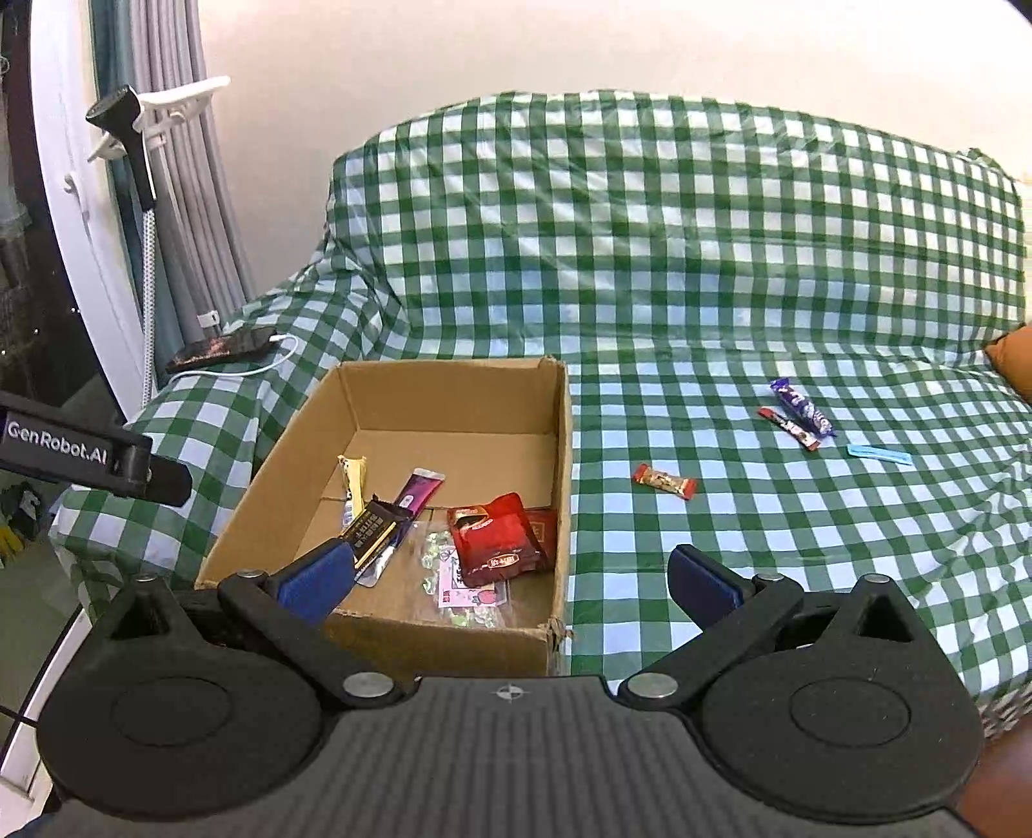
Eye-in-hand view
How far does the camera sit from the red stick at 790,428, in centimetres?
58.6

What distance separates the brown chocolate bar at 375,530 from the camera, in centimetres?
44.2

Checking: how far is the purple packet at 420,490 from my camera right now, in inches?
20.1

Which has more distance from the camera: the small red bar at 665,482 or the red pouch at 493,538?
small red bar

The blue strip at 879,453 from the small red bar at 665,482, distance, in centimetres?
33.2

